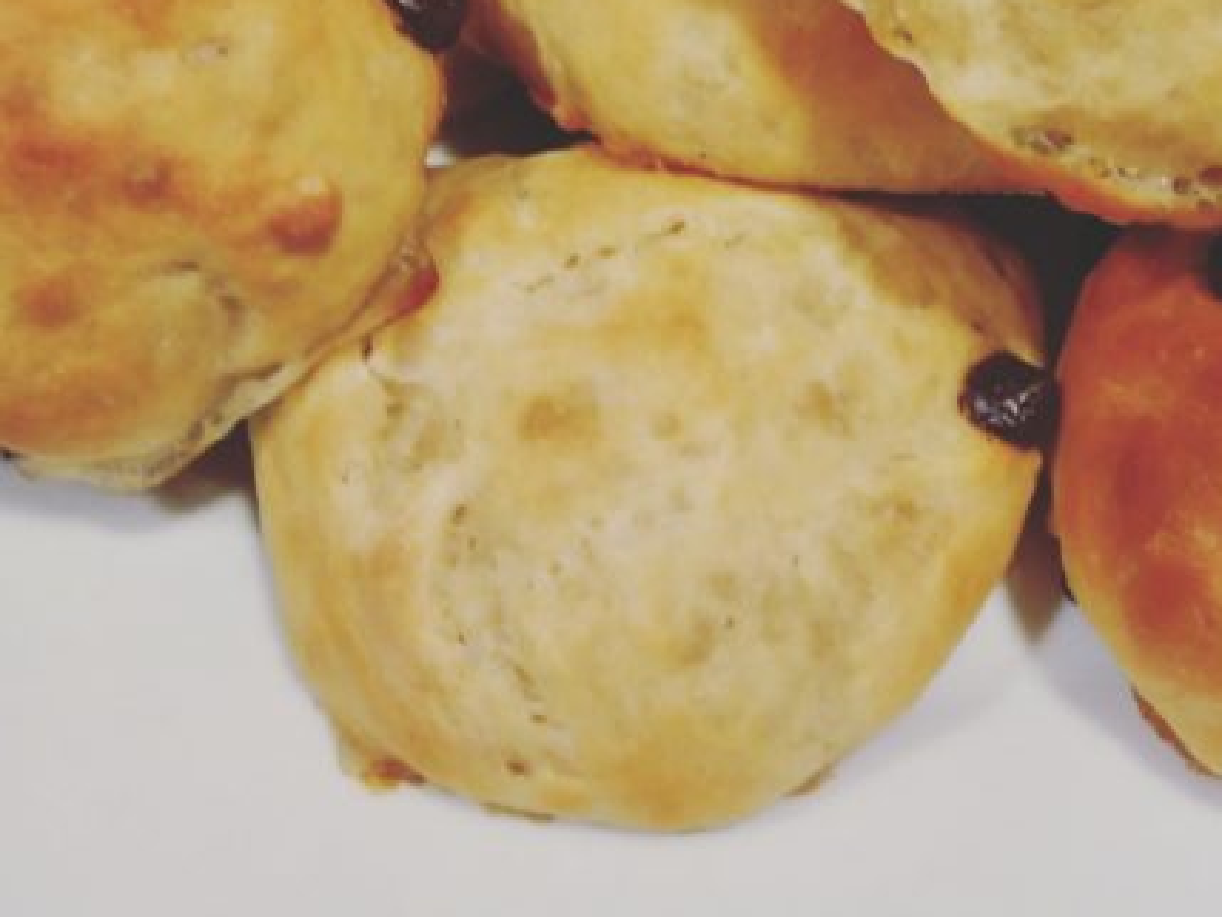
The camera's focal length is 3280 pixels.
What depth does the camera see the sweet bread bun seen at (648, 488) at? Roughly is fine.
31cm
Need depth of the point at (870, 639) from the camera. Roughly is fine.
32cm
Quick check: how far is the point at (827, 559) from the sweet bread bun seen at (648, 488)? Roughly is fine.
2cm
